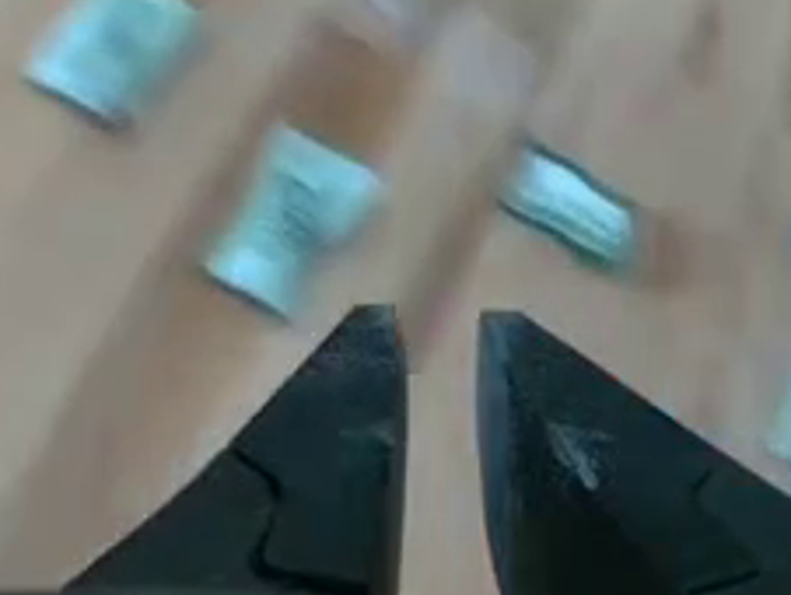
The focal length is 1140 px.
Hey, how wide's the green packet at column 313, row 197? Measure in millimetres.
30mm
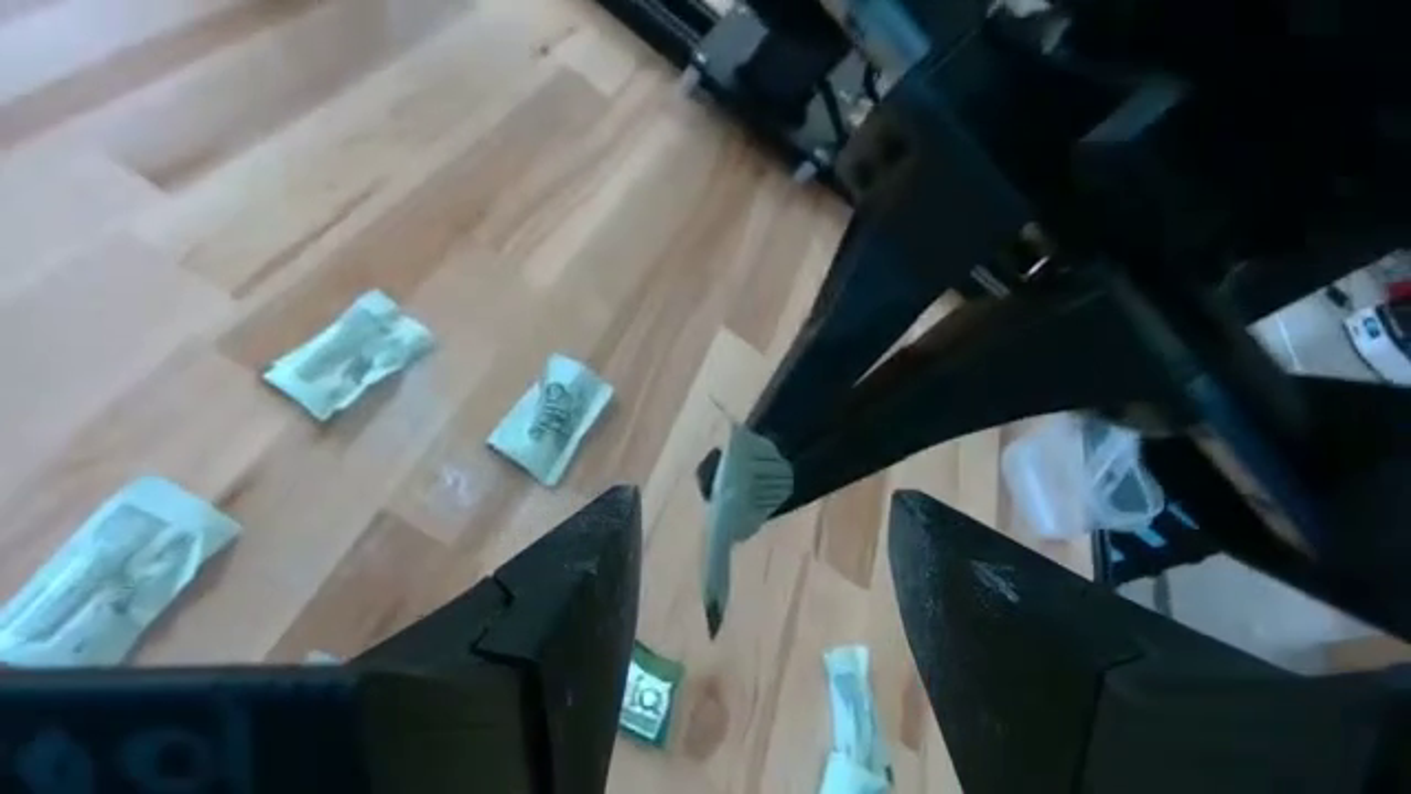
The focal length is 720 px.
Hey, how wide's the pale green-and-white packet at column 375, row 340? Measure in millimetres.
28mm
